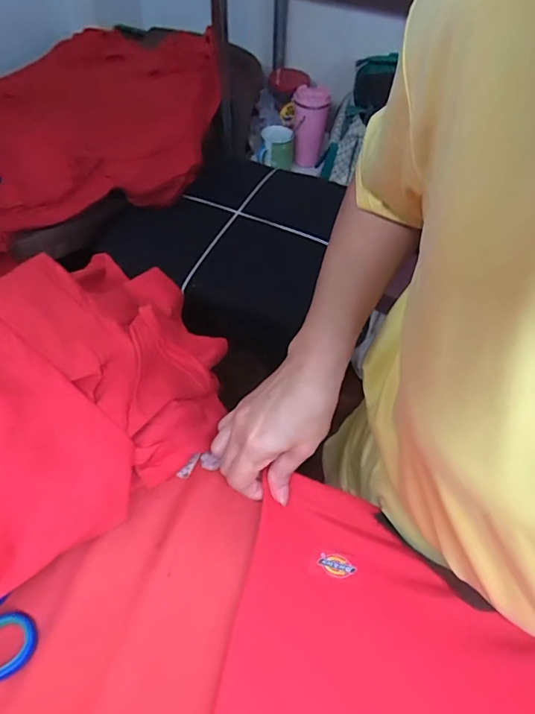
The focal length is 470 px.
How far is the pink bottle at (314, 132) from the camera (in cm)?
110.1
